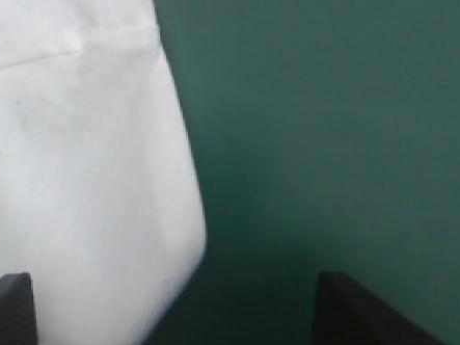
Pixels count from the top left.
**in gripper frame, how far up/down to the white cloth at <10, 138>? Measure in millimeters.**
up 30 millimeters

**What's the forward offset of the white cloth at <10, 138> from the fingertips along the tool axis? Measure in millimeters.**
approx. 42 millimeters

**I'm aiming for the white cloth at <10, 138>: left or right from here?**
left

